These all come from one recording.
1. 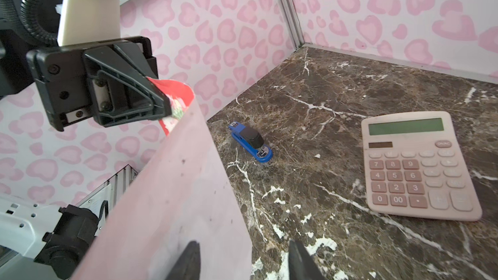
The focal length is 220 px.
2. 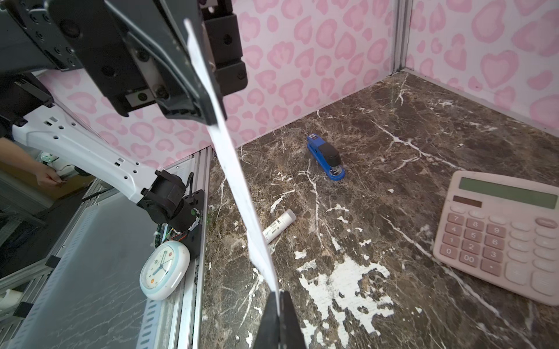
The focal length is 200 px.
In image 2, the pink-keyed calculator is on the right.
